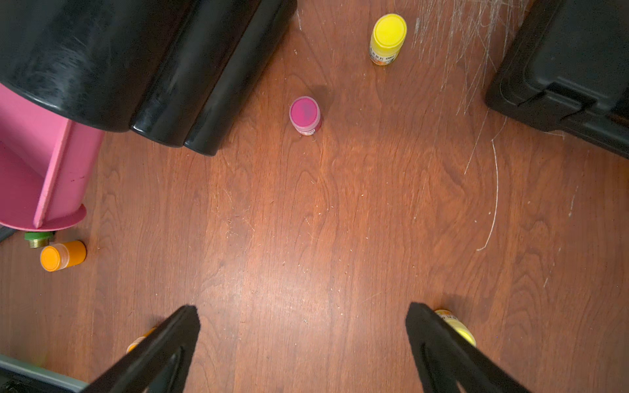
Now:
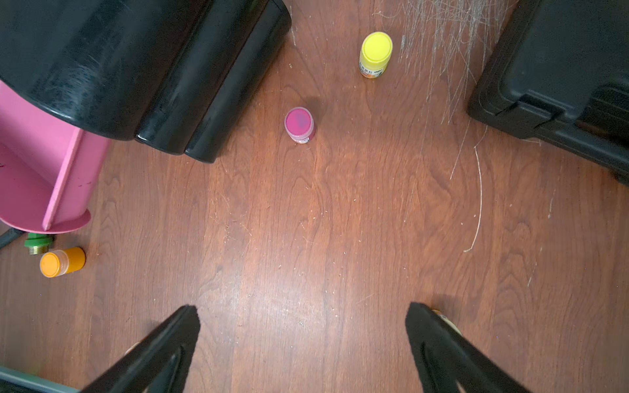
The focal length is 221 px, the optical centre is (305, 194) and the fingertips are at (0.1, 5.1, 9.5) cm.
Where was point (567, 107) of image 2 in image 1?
[600, 97]
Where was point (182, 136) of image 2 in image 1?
[181, 127]
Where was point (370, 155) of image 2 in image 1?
[379, 148]
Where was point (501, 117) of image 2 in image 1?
[523, 107]
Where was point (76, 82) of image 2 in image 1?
[60, 67]
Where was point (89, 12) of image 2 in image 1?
out of view
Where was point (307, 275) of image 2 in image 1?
[312, 272]
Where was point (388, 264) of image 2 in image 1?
[396, 262]
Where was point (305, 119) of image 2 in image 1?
[311, 109]
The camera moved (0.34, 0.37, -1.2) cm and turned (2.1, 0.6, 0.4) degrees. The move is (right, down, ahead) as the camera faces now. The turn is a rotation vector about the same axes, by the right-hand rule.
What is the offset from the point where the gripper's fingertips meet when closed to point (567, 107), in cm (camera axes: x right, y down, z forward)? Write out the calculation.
Match in image 1: (600, 97)
Lens distortion: small
Corrected for the turn = (600, 97) rotated by (-2.1, -0.6, -0.4) degrees = (589, 106)
Shift in x = 589 - 567 = 22 px
Pixels from centre = 589 - 305 = 284 px
Depth = (focal length * move right - pixels from centre * move ahead) / shift = (221 * 0.34 - 284 * (-1.2)) / 22 = (75.14 - (-340.8)) / 22 = 415.94 / 22 = 18.9 cm
Right of the camera ≈ 22.5 cm
Down from the camera ≈ -6.9 cm
From the fingertips = (right, down, depth) - fingertips = (22.5, -6.9, 18.9) - (0.1, 5.1, 9.5) = (22.4, -12.0, 9.4) cm
Would closing now pinch that exact spot? no
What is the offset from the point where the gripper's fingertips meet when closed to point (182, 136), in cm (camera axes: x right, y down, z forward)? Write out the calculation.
Match in image 1: (181, 127)
Lens distortion: small
Corrected for the turn = (181, 127) rotated by (-2.1, -0.6, -0.4) degrees = (179, 136)
Shift in x = 179 - 182 = -3 px, too small to triangulate
Depth ≈ 21.4 cm
Right of the camera ≈ -11.9 cm
Down from the camera ≈ -5.2 cm
From the fingertips = (right, down, depth) - fingertips = (-11.9, -5.2, 21.4) - (0.1, 5.1, 9.5) = (-12.0, -10.3, 11.9) cm
Would closing now pinch that exact spot? no
